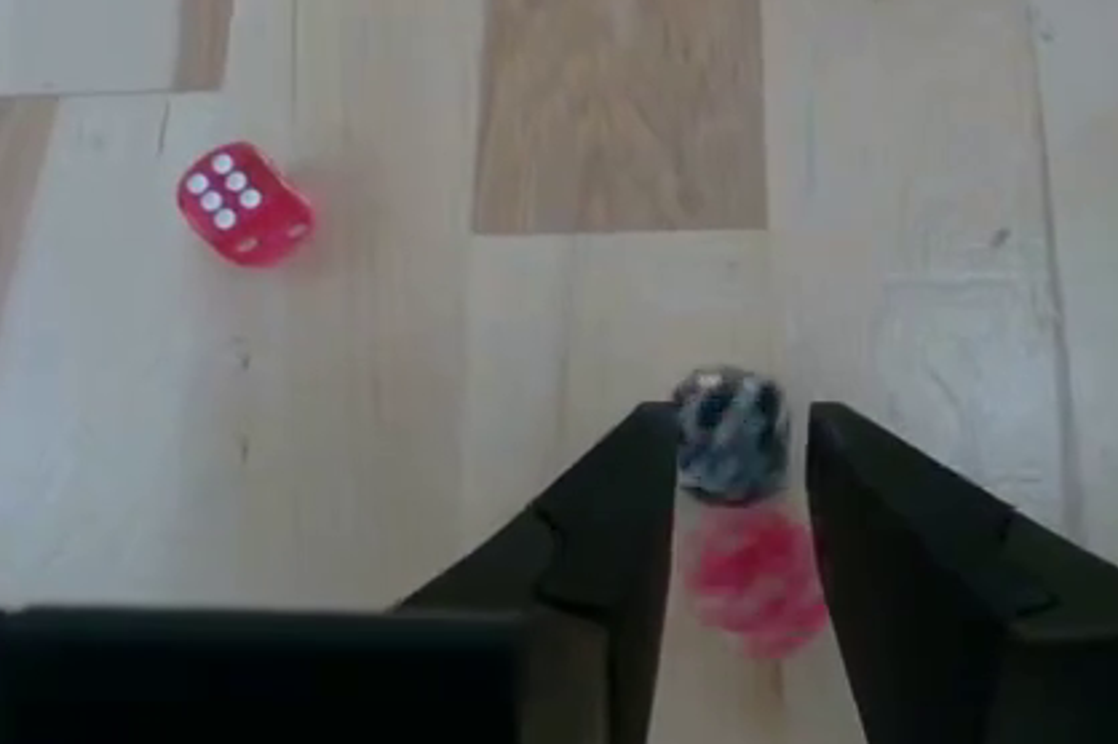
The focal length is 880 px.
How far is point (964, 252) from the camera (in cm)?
13.3
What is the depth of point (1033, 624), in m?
0.06
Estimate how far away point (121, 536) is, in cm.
13.0
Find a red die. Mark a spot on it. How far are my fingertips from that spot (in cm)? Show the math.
Where the fingertips would meet: at (751, 439), depth ≈ 10.9 cm
Red die: at (244, 207), depth ≈ 12.8 cm
Forward = object depth - fingertip depth = 12.8 - 10.9 = 1.9 cm
Right of the fingertips ≈ -7.3 cm
Down from the fingertips ≈ -3.1 cm
Total distance = sqrt(forward^2 + right^2 + down^2) = sqrt(1.9^2 + (-7.3)^2 + (-3.1)^2) = 8.2 cm
